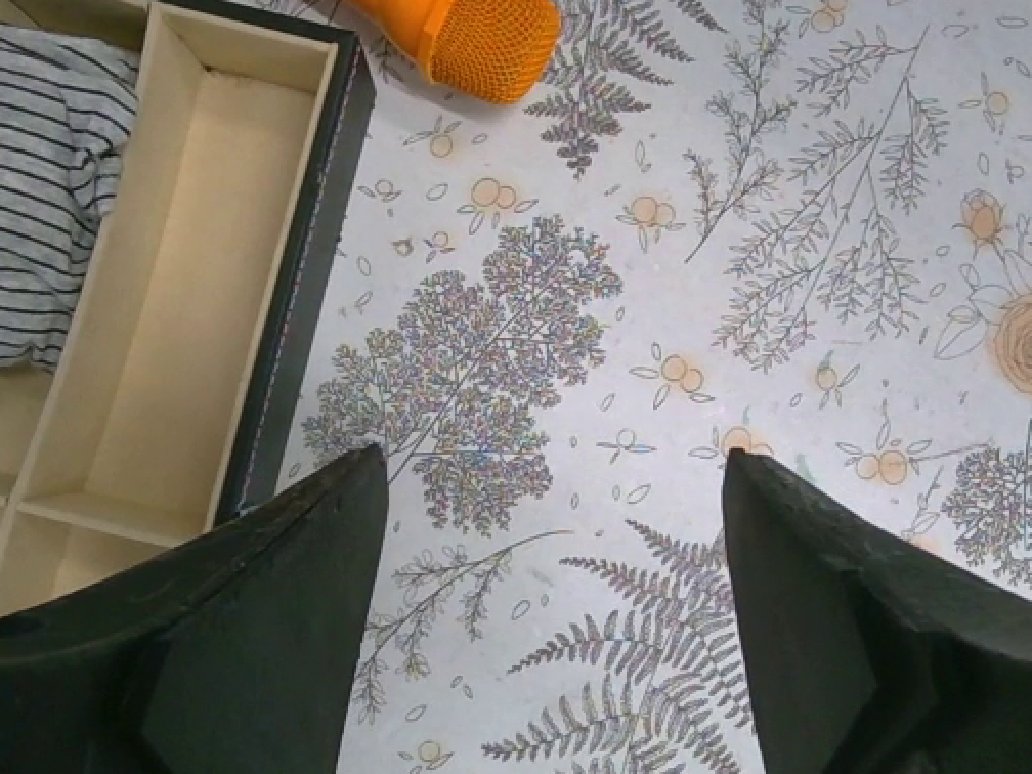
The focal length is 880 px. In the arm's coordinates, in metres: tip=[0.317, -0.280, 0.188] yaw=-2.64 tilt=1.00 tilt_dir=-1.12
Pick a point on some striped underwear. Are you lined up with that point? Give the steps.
Striped underwear: pixel (39, 107)
Where the gripper would land, going straight down: (516, 476)
Offset right in the picture ≈ -0.146 m
Offset up in the picture ≈ 0.108 m
Picture right, in the arm's axes = (cos(yaw), sin(yaw)) = (cos(-2.64), sin(-2.64)) = (-0.877, -0.481)
Picture up, in the arm's axes = (-sin(yaw), cos(yaw)) = (0.481, -0.877)
Move = offset right × picture right + offset up × picture up = -0.146 × (-0.877, -0.481) + 0.108 × (0.481, -0.877) = (0.180, -0.024) m
Target = tip + move = (0.317, -0.280) + (0.180, -0.024) = (0.497, -0.304) m
Length of the move = √(0.180² + (-0.024)²) = 0.182 m
Lined up (within 0.02 m)? 0.182 ≥ 0.02, so no
